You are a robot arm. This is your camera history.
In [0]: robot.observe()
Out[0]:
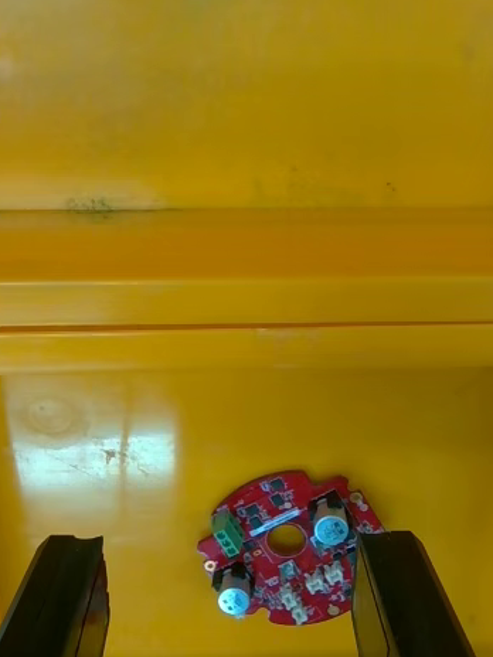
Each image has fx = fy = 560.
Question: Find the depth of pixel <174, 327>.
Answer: about 0.171 metres

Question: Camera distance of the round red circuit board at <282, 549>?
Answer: about 0.293 metres

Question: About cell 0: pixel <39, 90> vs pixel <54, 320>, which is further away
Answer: pixel <39, 90>

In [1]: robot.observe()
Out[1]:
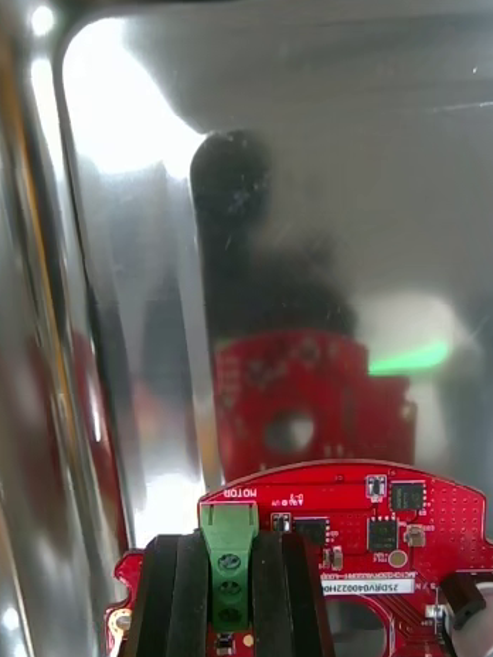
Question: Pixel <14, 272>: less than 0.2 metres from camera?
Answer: yep

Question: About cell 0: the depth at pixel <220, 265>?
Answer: about 0.174 metres

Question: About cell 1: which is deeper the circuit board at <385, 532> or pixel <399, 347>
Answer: pixel <399, 347>

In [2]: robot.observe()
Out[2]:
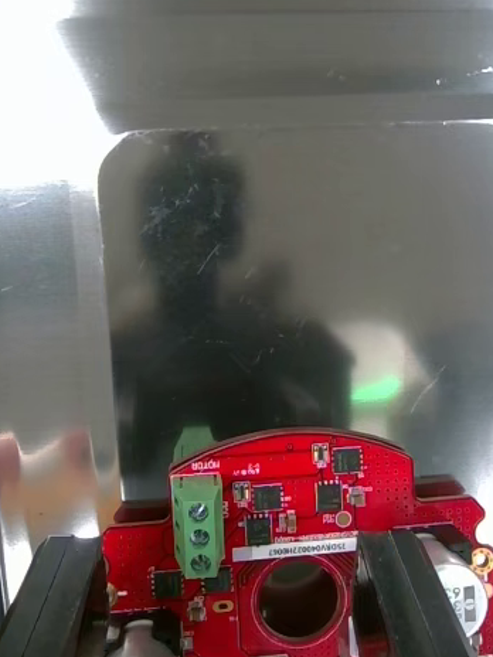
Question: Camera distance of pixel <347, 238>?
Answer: about 0.117 metres

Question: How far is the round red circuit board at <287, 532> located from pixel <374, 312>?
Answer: about 0.051 metres

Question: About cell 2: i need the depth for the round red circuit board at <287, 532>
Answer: about 0.124 metres

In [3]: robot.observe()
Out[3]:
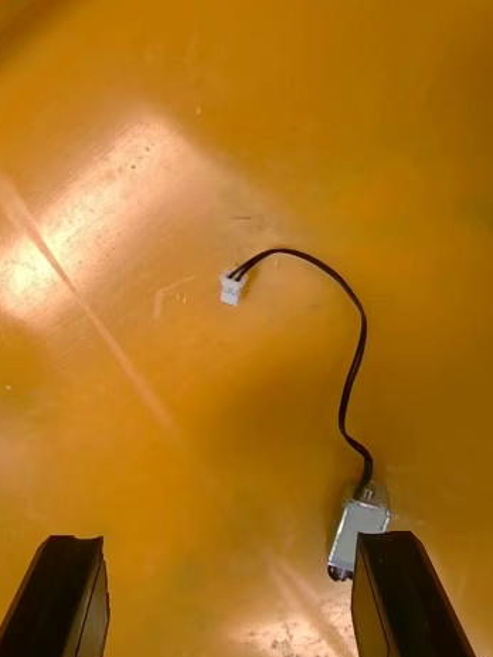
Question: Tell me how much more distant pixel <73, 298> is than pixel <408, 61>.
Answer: about 0.024 metres

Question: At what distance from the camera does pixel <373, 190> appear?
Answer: about 0.129 metres

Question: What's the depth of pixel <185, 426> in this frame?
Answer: about 0.151 metres

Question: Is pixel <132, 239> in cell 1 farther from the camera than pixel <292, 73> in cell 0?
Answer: nope

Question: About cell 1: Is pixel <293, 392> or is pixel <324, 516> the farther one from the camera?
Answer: pixel <293, 392>

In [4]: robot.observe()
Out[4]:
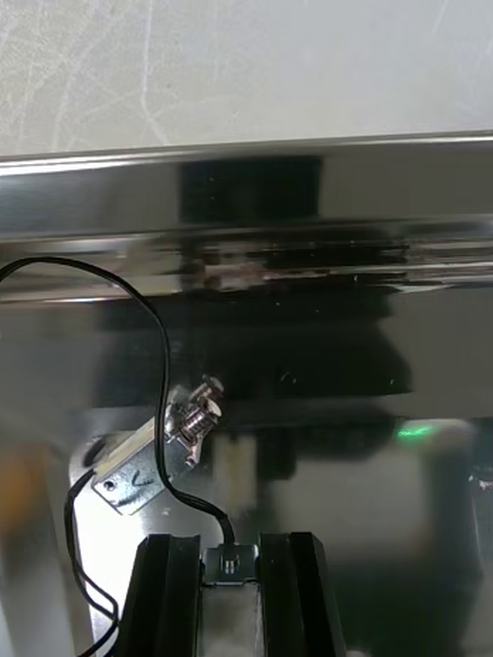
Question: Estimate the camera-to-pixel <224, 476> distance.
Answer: about 0.126 metres

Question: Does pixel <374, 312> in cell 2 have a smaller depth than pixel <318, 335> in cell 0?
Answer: yep

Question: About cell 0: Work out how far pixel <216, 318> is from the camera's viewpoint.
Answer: about 0.170 metres

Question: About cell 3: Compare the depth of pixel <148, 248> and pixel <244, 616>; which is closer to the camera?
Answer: pixel <148, 248>

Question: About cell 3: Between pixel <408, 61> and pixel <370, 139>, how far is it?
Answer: about 0.019 metres

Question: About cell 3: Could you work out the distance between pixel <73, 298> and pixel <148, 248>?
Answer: about 0.024 metres

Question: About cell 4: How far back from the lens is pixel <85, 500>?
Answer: about 0.128 metres

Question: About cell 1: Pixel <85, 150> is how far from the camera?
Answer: about 0.131 metres

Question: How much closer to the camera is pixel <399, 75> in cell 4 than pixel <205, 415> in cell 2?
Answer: 0.023 metres

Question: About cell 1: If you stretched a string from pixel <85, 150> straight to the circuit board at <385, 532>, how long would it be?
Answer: about 0.111 metres

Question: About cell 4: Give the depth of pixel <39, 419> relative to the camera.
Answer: about 0.122 metres

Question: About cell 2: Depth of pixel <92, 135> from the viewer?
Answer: about 0.108 metres

